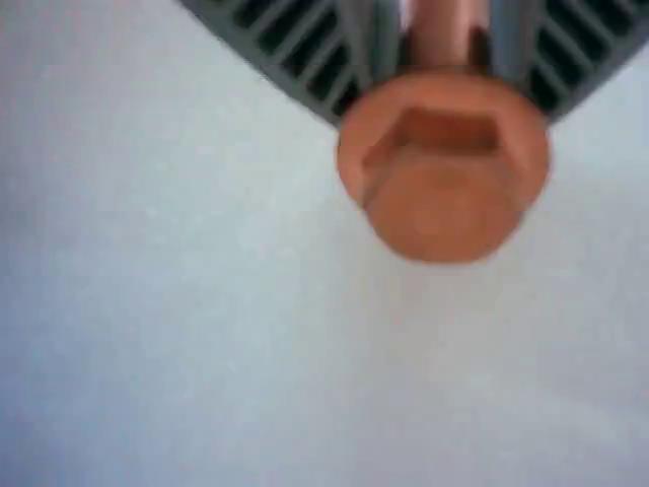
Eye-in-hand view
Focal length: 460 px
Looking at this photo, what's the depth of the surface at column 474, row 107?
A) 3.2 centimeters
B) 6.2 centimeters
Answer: B
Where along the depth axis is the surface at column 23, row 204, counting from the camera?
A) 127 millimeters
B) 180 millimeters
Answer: A
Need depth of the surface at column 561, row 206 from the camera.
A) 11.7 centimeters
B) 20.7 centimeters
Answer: A
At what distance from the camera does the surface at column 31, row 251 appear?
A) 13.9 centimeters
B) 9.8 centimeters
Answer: A
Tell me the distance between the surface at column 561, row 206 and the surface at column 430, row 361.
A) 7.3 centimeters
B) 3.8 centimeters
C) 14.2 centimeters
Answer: A
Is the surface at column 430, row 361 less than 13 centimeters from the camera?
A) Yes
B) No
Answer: B
